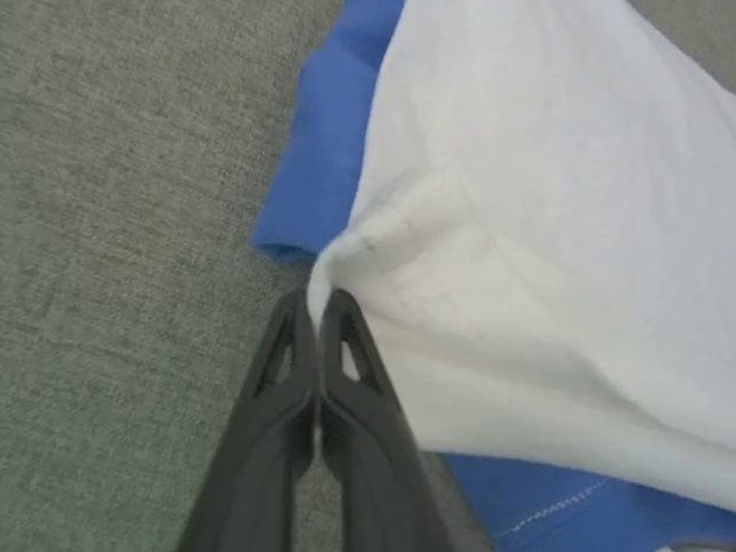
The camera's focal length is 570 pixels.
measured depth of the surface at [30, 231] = 13 centimeters.
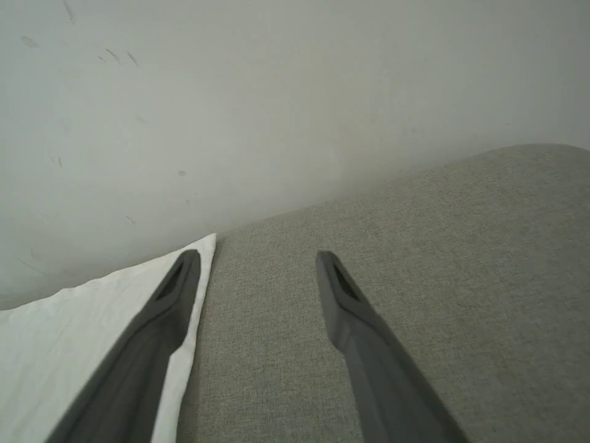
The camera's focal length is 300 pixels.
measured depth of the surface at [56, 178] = 41 centimeters.
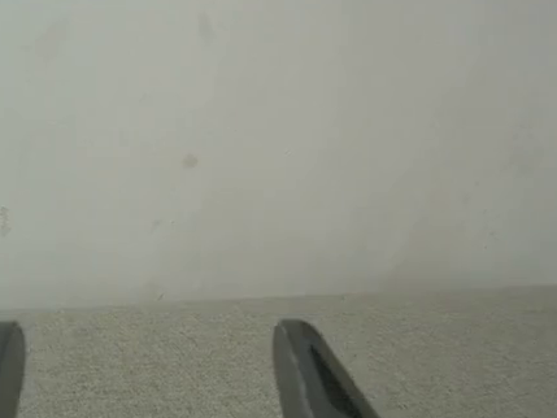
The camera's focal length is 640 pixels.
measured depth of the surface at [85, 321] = 30 centimeters.
